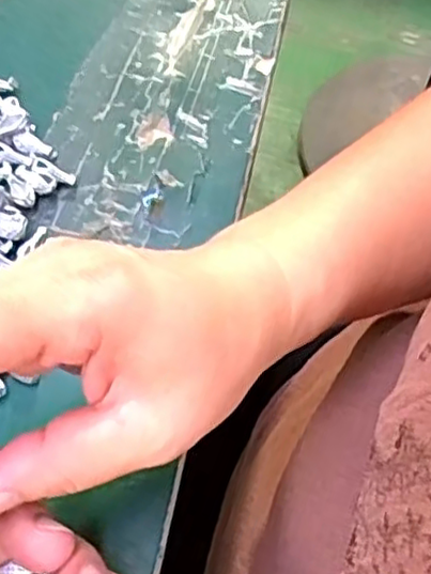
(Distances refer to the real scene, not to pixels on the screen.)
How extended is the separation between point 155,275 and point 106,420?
43 millimetres

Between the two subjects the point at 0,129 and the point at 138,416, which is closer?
the point at 138,416

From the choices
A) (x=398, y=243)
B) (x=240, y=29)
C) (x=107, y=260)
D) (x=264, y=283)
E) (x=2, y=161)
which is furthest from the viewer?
(x=240, y=29)

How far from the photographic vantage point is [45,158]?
13.04 inches

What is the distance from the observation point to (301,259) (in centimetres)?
23.6

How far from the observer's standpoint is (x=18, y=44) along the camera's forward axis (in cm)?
36.5

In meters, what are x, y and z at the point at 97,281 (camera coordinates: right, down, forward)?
(-0.030, -0.001, 0.186)

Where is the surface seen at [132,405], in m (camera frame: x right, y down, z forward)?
(-0.023, 0.033, 0.203)

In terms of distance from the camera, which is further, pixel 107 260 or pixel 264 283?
pixel 264 283

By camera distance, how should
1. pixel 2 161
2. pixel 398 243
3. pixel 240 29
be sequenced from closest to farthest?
pixel 398 243 → pixel 2 161 → pixel 240 29

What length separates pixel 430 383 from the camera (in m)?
0.209

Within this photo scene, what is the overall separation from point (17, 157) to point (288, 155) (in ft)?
2.986

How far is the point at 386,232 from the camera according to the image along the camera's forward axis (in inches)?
10.07

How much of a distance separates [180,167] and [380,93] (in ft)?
3.254

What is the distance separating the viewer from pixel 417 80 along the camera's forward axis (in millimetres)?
1257

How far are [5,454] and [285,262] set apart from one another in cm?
10.2

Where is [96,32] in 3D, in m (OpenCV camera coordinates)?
(-0.062, -0.133, 0.369)

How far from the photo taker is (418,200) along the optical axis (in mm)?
265

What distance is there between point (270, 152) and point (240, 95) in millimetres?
867

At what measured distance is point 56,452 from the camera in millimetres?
205

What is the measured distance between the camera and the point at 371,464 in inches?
8.87

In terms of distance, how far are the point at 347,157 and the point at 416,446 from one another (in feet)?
0.398

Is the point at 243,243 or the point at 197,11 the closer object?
the point at 243,243
